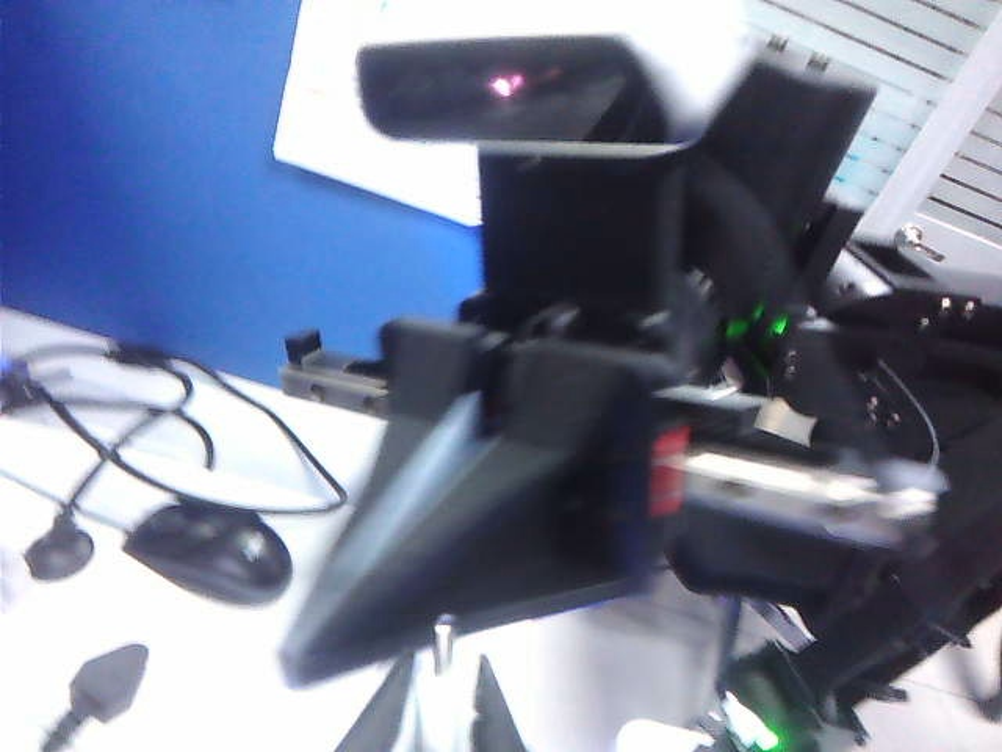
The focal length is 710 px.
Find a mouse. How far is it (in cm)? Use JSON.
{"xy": [212, 552], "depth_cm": 45.4}
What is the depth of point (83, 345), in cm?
70.3
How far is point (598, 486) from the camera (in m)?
0.16
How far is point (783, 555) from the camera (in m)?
1.29
